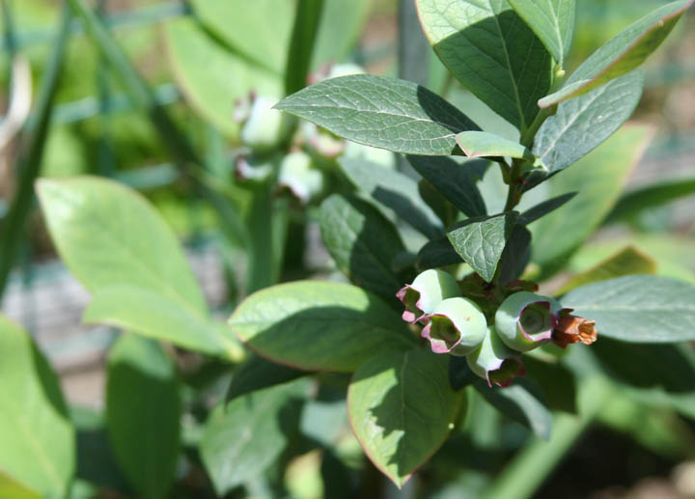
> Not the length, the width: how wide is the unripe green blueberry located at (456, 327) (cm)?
1.0
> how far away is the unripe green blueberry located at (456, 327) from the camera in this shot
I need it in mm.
199
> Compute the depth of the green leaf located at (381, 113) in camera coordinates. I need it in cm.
20.1
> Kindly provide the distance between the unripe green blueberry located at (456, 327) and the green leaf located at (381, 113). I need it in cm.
3.9
